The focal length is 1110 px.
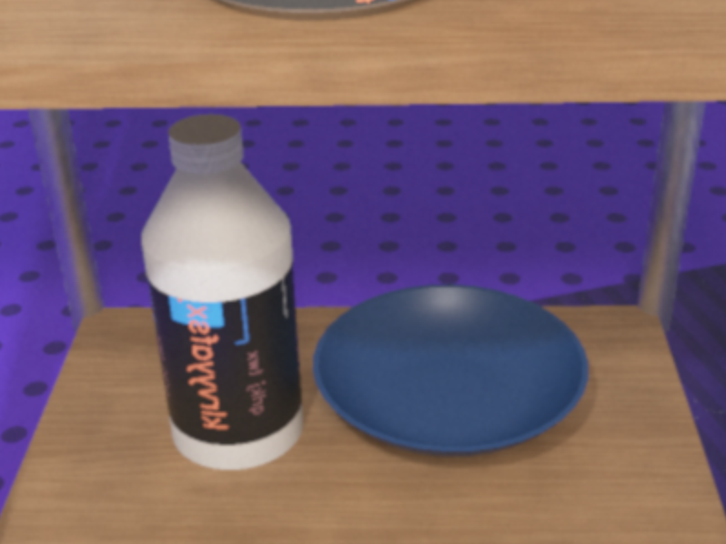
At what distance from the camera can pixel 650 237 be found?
59.8 centimetres

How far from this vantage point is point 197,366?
1.607 feet

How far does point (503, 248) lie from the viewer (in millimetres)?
710

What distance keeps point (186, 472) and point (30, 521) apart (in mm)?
73

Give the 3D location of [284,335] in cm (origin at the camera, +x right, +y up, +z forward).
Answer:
(-3.5, -2.9, 49.9)

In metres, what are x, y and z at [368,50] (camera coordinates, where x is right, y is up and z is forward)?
(0.002, 0.064, 0.324)

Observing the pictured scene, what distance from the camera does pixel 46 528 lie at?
49.1cm

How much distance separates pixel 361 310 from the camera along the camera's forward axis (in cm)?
58.6

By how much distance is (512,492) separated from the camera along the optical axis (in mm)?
504

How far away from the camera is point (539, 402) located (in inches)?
21.45

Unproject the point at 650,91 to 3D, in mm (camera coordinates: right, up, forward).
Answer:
(82, 52, 319)

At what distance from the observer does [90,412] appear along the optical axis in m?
0.559

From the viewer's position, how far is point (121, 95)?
1.066ft
